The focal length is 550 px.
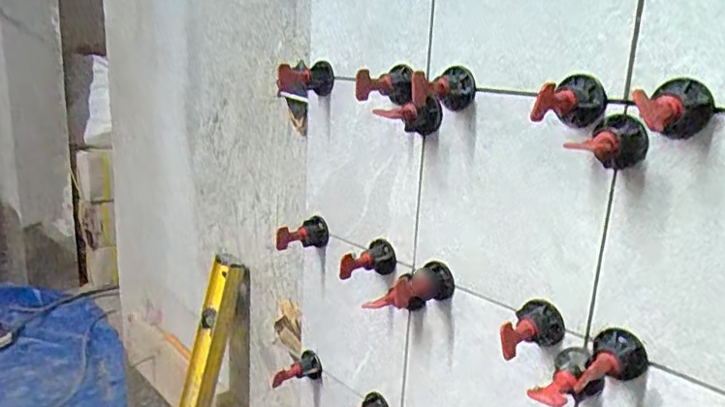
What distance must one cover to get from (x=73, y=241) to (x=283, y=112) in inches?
58.75

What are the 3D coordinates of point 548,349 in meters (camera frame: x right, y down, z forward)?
(0.126, 0.099, 0.373)

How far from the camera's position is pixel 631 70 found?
315mm

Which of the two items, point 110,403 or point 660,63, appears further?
point 110,403

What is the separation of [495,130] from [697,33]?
13.3cm

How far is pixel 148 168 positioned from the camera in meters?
0.87

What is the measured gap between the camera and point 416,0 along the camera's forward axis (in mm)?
424

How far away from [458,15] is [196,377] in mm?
564

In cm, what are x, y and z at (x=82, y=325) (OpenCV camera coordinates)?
(-85.5, 37.2, 168.5)

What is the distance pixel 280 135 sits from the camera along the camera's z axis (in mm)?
609

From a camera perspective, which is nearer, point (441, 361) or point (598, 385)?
point (598, 385)

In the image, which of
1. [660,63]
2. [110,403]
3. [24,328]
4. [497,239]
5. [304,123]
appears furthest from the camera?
[24,328]

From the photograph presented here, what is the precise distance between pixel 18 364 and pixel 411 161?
4.972ft

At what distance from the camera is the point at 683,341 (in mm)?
314

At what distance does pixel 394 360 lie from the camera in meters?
0.50

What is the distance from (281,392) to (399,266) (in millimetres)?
332

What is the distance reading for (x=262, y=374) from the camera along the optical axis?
0.73 metres

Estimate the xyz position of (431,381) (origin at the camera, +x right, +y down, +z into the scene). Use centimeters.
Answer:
(5.8, 15.0, 46.4)

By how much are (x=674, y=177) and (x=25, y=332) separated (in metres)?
1.85

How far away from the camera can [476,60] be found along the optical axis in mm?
393

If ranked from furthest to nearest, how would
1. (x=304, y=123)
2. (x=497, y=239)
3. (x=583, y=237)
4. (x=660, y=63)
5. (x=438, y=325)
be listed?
(x=304, y=123) → (x=438, y=325) → (x=497, y=239) → (x=583, y=237) → (x=660, y=63)

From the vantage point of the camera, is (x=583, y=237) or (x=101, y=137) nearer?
(x=583, y=237)

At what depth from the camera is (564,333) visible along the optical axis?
368mm
